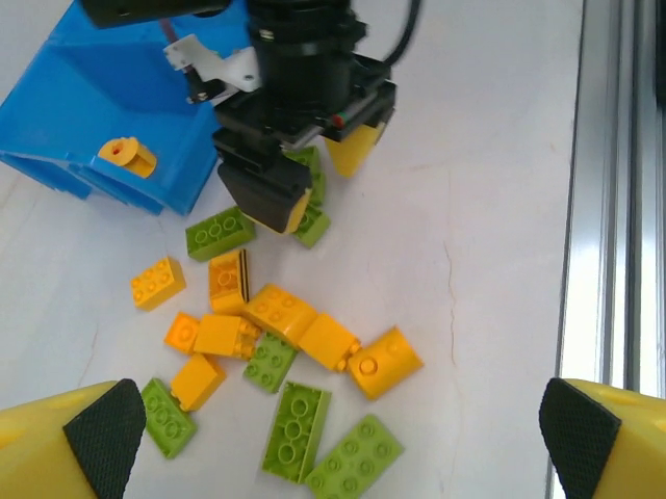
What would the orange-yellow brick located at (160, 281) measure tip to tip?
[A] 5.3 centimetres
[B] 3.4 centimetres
A
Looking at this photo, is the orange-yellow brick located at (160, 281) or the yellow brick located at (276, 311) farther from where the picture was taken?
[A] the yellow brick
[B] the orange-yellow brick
B
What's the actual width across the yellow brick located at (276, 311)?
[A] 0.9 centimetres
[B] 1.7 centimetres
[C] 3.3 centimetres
C
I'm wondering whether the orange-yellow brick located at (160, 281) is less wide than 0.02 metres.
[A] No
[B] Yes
A
